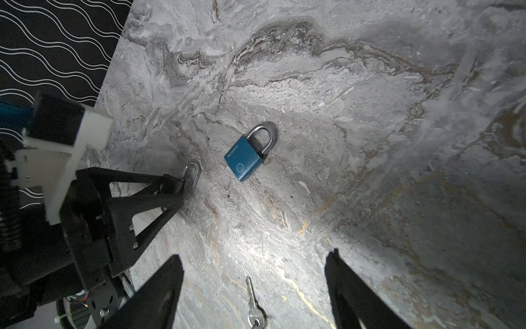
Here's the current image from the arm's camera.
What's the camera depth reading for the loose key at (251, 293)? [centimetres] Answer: 18.8
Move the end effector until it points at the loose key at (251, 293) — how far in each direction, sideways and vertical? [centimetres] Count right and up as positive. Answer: -0.1, -11.1
